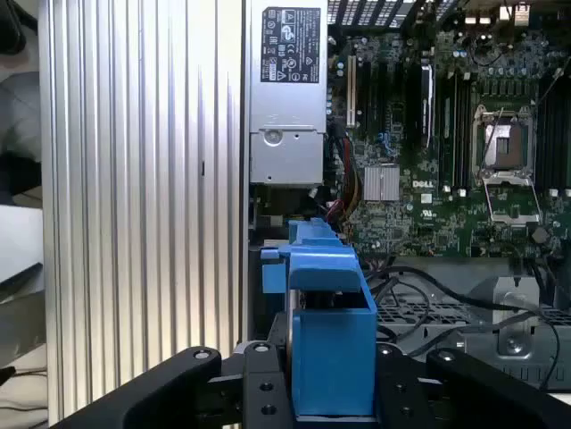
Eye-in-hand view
I'd like to know the distance between pixel column 58, row 399 and pixel column 137, row 366. (in inches) Answer in JSON.
Answer:
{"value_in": 5}
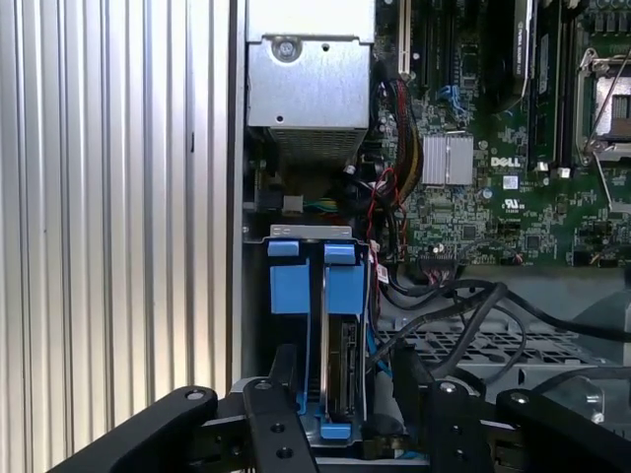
I'd like to know the distance between pixel column 534, row 90 and pixel column 314, row 302. (in inches) Answer in JSON.
Answer:
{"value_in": 11}
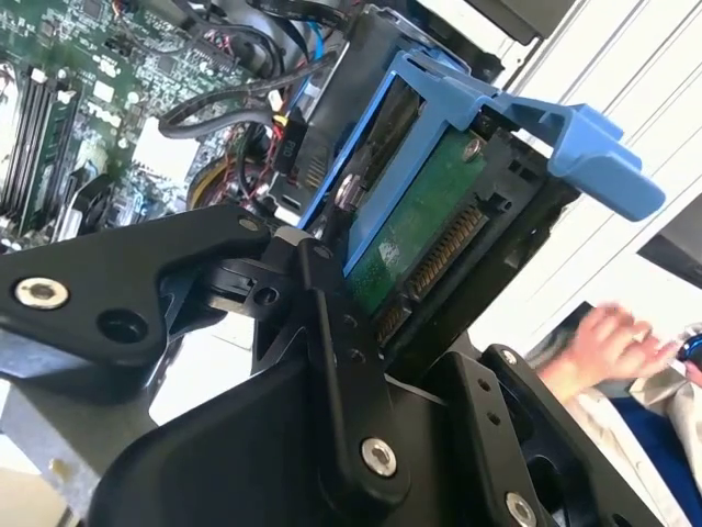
I'd like to know the distance between pixel column 132, row 351 and pixel column 676, row 238. (in inches) Answer in JSON.
Answer:
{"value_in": 22}
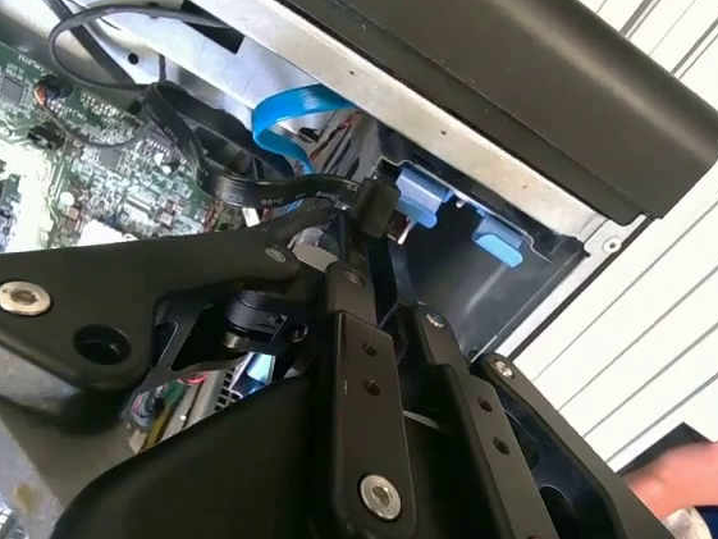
I'd like to know the distance between pixel column 149, row 127 and pixel column 247, row 53. (in inches) Answer in JSON.
Answer:
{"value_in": 5}
